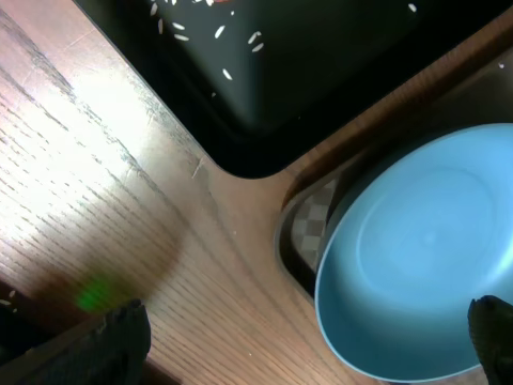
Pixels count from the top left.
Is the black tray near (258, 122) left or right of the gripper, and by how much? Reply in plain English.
About 2.9 cm left.

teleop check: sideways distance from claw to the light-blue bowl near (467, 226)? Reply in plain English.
From here, 12.5 cm right.

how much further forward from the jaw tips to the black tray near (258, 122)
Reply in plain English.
13.3 cm in the pointing direction.

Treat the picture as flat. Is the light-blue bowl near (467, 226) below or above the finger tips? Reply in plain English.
In the picture, the light-blue bowl near (467, 226) is above the finger tips.

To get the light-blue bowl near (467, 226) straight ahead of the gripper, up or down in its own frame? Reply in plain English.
Go down.

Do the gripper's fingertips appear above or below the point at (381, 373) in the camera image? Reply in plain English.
The gripper's fingertips appear above the point at (381, 373) in the camera image.

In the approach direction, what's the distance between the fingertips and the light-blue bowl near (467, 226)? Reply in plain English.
Something like 16.1 cm.

